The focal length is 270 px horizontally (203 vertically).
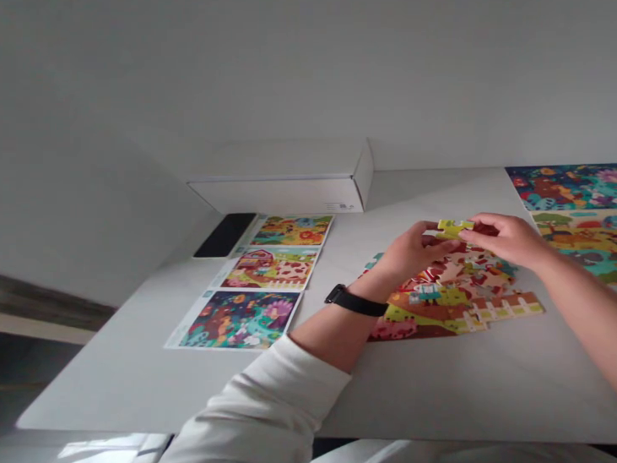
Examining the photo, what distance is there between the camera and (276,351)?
13.14 inches

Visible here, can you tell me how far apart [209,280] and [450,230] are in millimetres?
465

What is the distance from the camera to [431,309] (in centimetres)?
38.2

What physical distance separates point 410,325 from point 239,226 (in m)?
0.47

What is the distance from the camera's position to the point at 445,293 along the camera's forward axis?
0.39 meters

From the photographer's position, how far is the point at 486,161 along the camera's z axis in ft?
2.04

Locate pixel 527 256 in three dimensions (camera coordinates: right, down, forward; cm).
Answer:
(27.7, 4.4, 27.4)

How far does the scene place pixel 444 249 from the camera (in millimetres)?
350

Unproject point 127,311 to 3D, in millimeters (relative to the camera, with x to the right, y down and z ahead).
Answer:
(-296, 188, 615)

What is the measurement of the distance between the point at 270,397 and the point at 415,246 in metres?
0.27

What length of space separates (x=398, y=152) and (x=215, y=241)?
1.729ft

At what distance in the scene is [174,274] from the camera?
25.42 inches

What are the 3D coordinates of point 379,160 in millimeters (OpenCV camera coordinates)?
(195, -265, 727)

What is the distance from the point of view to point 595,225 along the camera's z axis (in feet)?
1.24

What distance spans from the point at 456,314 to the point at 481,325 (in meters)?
0.04

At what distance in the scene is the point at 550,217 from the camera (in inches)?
17.03

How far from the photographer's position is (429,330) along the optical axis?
0.36 m
